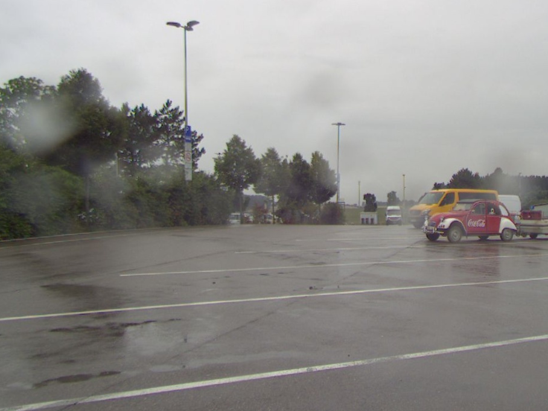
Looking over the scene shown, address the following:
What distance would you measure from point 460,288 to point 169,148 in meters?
58.0

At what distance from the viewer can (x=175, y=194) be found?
30725 mm

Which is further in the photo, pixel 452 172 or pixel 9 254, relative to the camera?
pixel 452 172

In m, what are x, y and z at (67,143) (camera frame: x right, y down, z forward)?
(-7.80, -2.27, 23.48)

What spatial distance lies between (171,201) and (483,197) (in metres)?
15.7

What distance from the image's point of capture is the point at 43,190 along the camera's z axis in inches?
868

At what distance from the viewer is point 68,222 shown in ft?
76.2

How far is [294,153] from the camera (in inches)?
1956

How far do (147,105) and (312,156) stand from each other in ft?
62.2

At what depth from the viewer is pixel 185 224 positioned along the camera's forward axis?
103 ft

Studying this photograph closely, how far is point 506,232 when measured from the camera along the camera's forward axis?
70.0 ft

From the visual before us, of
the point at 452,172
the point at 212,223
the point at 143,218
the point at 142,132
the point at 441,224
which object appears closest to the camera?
the point at 441,224

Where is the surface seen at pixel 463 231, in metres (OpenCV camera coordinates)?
(6.81, 0.90, 20.80)

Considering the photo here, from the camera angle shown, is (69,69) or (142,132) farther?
(142,132)

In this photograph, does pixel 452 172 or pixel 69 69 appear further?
pixel 452 172

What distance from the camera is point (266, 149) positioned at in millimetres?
43721

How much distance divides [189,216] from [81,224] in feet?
24.6

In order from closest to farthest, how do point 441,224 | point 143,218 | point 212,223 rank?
point 441,224 < point 143,218 < point 212,223

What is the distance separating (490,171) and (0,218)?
47.9m

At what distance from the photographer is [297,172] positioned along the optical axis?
161 ft

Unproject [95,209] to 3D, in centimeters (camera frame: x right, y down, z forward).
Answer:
(-716, 13, 2482)

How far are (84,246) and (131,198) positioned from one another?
37.4ft

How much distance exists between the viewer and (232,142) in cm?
3778
